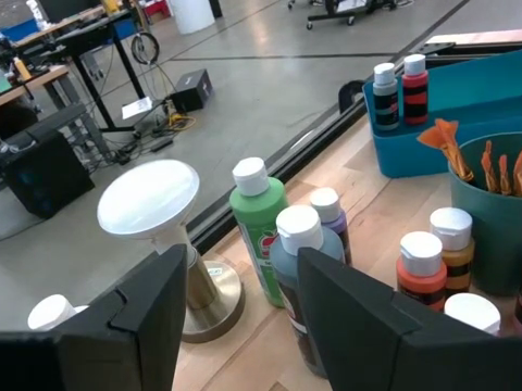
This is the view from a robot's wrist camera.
**Question:** Compared with the jaws, is the teal cup on the left or the right?
**Answer:** right

**Question:** What forward distance along the gripper's pointing direction separates the fingertips from the teal cup?
**Answer:** about 129 millimetres

